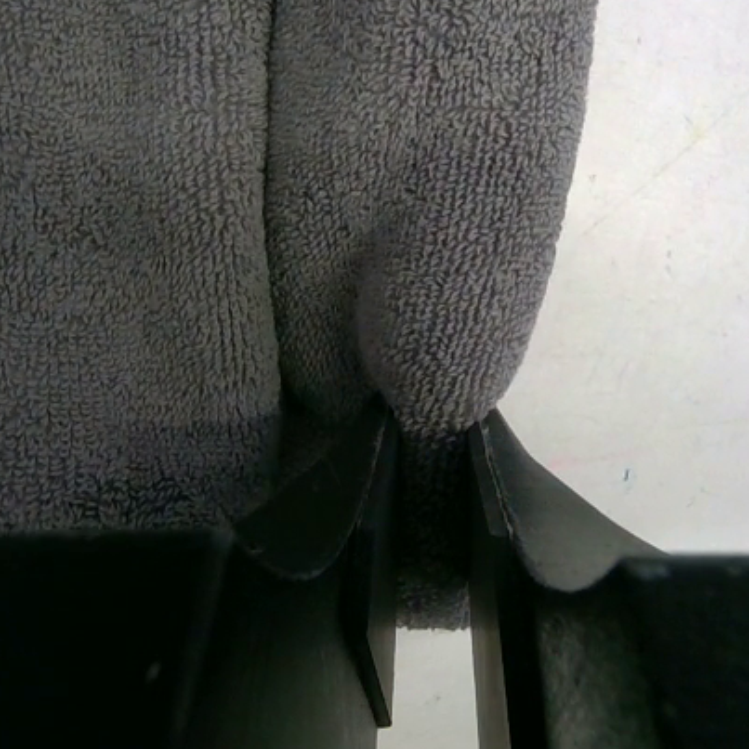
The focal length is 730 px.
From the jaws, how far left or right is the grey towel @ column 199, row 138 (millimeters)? Close to 39 mm to the left.
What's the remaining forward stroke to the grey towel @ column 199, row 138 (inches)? 0.8 in.
